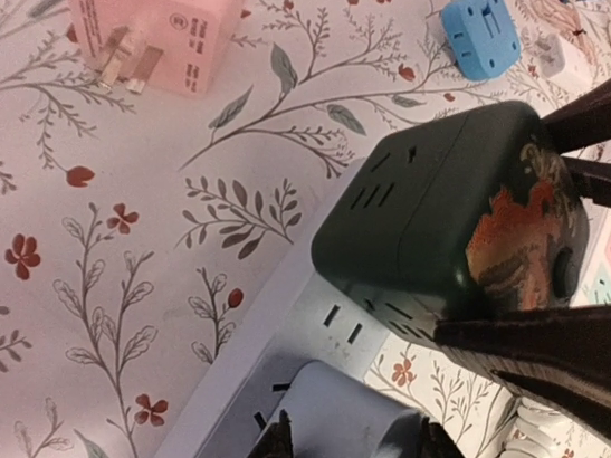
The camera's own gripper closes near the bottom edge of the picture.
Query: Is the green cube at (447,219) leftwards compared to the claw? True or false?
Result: False.
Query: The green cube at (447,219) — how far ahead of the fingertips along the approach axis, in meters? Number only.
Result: 0.006
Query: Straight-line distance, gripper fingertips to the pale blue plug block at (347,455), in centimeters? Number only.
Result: 0.9
